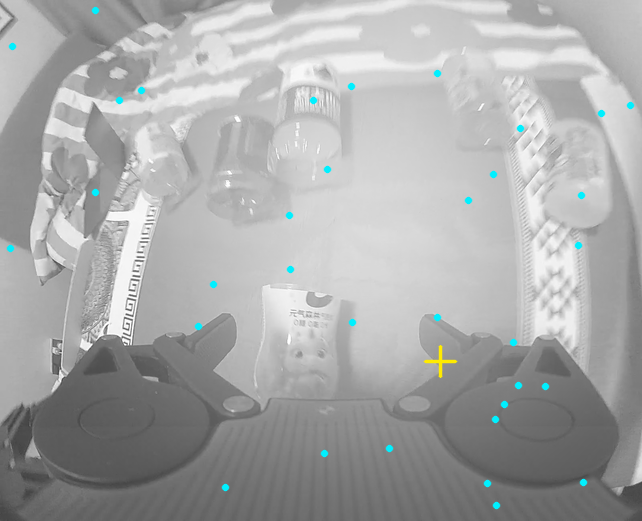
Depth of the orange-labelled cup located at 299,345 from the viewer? 7.0 inches.
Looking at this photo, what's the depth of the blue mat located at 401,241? 9.3 inches.
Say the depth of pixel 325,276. 9.7 inches.
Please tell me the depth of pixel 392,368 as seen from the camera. 8.2 inches.
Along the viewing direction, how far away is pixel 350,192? 10.4 inches.
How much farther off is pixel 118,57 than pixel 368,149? 24.0 inches.
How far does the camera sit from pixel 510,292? 7.8 inches.
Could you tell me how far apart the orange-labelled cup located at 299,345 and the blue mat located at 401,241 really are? 4.6 inches.
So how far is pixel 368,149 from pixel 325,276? 5.0 inches.
